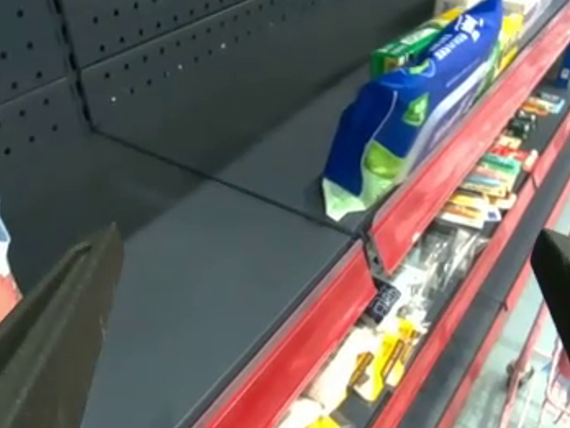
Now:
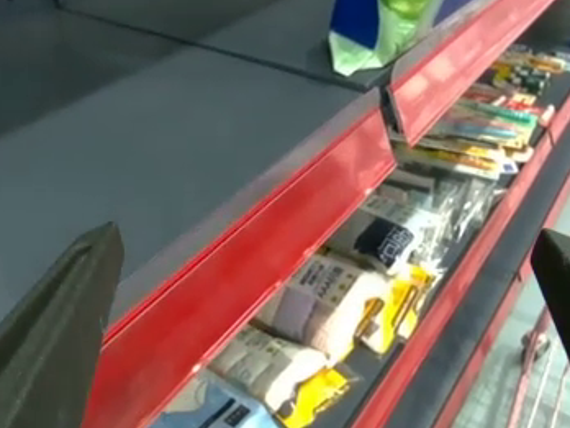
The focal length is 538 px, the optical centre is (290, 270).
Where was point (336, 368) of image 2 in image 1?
[331, 416]
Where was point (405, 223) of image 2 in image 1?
[393, 281]
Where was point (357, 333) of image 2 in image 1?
[350, 383]
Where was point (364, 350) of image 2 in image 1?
[356, 398]
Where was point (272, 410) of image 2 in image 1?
out of view
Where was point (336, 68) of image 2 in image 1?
[328, 212]
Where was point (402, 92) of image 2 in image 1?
[382, 230]
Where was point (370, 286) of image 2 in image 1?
[362, 341]
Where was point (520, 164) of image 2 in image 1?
[503, 211]
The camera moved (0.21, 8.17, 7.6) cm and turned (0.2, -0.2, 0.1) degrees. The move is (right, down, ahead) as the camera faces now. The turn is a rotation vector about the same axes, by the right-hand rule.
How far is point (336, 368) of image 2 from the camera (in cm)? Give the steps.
In image 1: (331, 416)
Lens distortion: small
With the camera's turn undone = (331, 416) rotated by (-0.2, 0.2, -0.1) degrees = (333, 418)
Parallax in y = 418 - 368 = 50 px
Pixels from centre = 418 - 270 = 148 px
Depth = (focal length * move down - pixels from centre * move ahead) / parallax = (538 * 8.17 - 148 * 7.6) / 50 = (4395.46 - 1124.8) / 50 = 3270.66 / 50 = 65.4 cm
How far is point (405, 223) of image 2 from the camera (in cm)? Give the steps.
In image 1: (393, 281)
Lens distortion: small
With the camera's turn undone = (393, 281) rotated by (-0.2, 0.2, -0.1) degrees = (395, 283)
Parallax in y = 283 - 223 = 60 px
Pixels from centre = 283 - 270 = 13 px
Depth = (focal length * move down - pixels from centre * move ahead) / parallax = (538 * 8.17 - 13 * 7.6) / 60 = (4395.46 - 98.8) / 60 = 4296.66 / 60 = 71.6 cm
